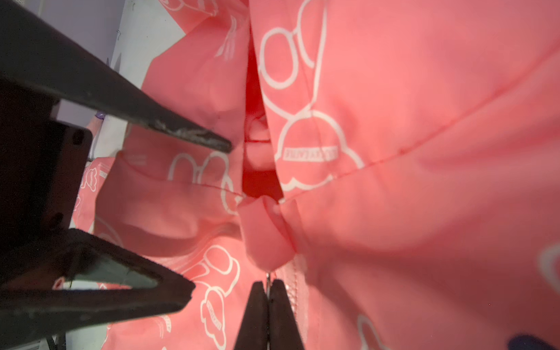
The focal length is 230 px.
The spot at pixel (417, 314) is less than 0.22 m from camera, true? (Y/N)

Y

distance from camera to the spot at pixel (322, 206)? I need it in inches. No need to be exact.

It's about 4 in away.

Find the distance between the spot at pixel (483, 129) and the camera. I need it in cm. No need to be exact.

7 cm or so.

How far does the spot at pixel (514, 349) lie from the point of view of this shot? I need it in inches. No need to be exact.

It's roughly 3 in from the lens.

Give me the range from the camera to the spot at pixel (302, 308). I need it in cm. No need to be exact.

The camera is 11 cm from the spot at pixel (302, 308).

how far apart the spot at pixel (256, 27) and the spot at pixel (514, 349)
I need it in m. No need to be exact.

Close to 0.14 m.

